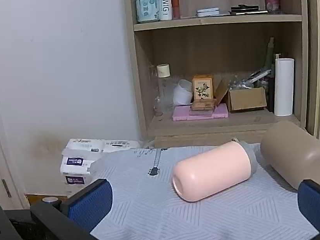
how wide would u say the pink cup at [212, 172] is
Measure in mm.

Probably around 62mm.

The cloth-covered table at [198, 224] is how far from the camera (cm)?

Its depth is about 35.8cm.

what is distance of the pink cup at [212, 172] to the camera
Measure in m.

0.396m, roughly.

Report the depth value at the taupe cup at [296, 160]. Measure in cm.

Depth: 39.1cm.

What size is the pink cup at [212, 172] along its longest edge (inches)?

I'd put the pink cup at [212, 172] at 5.0in.

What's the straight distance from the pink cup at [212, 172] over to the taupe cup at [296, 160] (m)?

Around 0.119m, point to point.

